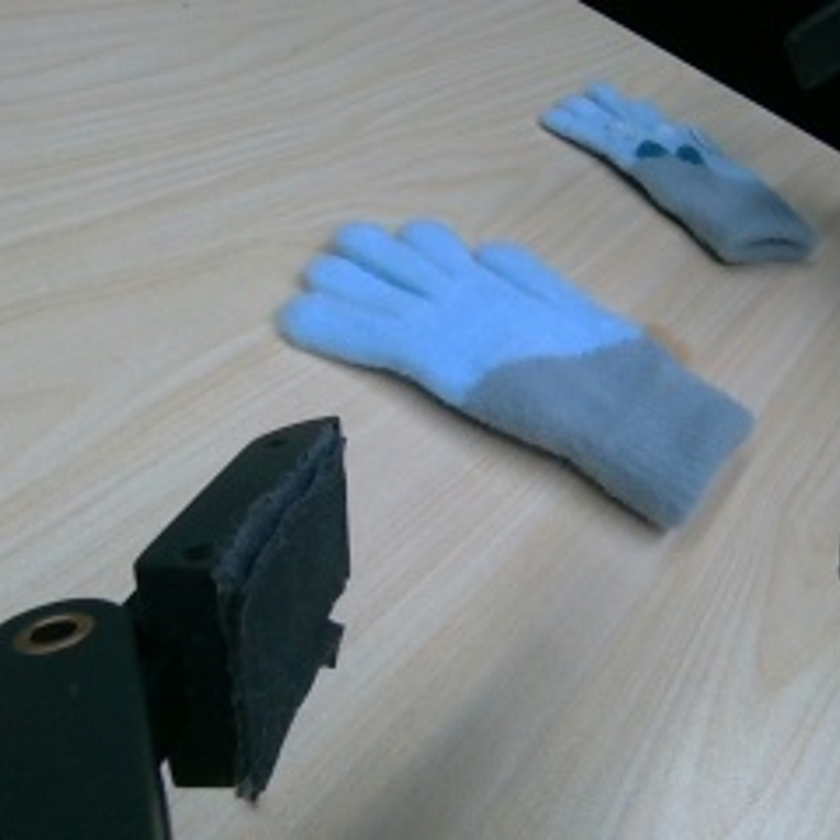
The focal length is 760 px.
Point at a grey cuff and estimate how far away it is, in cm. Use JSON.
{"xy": [610, 407], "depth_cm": 20.5}
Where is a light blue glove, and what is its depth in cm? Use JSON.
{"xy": [432, 309], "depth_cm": 22.0}
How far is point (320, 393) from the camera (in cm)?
19.9
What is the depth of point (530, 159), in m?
0.321
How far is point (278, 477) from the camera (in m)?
0.080
